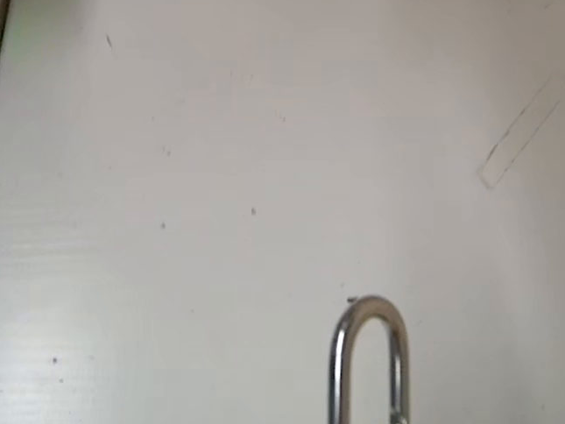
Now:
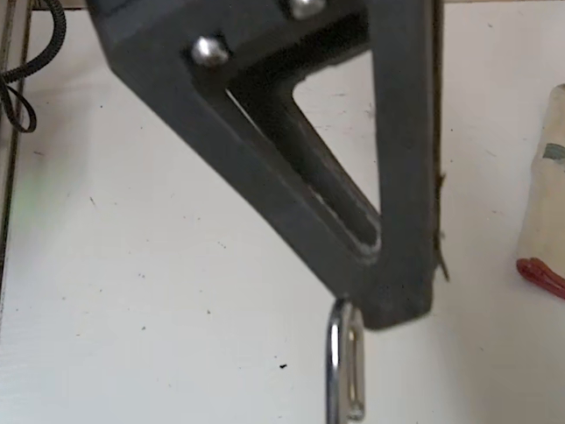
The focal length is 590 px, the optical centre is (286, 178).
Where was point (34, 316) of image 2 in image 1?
[19, 196]
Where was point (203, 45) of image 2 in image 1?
moved
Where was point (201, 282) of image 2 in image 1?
[248, 168]
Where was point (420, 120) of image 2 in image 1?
moved
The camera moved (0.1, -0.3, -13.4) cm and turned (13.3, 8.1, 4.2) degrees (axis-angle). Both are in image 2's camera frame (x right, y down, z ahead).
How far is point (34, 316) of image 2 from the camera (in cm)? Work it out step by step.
Same point in image 1: (19, 196)
Lens distortion: small, but non-square pixels can throw off triangulation
Depth by eye ≈ 39.0 cm
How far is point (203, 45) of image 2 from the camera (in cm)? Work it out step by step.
Same point in image 1: it moved, so can't triangulate
Depth by eye ≈ 10.9 cm
